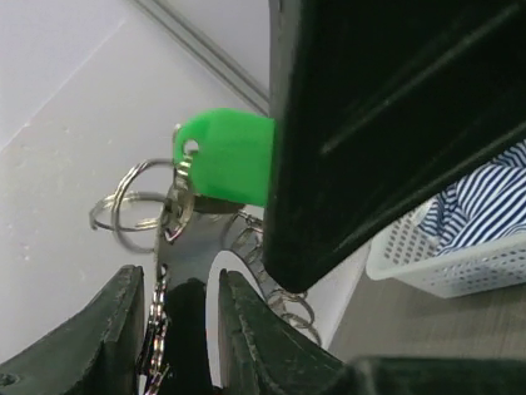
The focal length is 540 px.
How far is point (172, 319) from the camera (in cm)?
12.2
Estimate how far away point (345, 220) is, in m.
0.129
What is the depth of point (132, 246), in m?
0.787
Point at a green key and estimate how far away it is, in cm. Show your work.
Pixel: (226, 138)
Endpoints: (217, 198), (228, 110)
Apparent span = √((228 − 217)² + (198 − 110)²) = 89 px
Physical span ≈ 2.1 cm
Depth = focal length × physical span ÷ apparent span = 540 × 2.1 ÷ 89 = 12.7 cm
